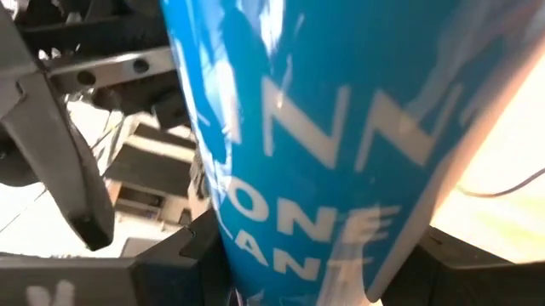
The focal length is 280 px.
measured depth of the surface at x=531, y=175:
243 mm
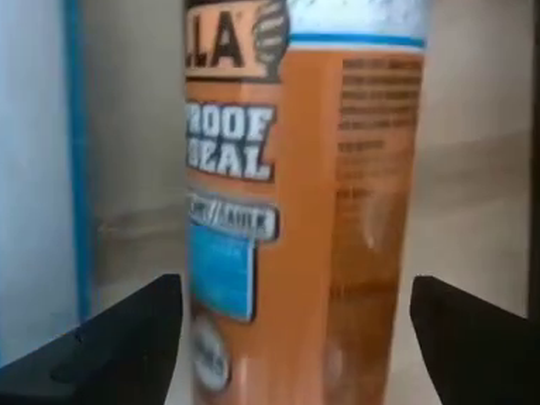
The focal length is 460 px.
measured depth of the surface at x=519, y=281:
175 mm
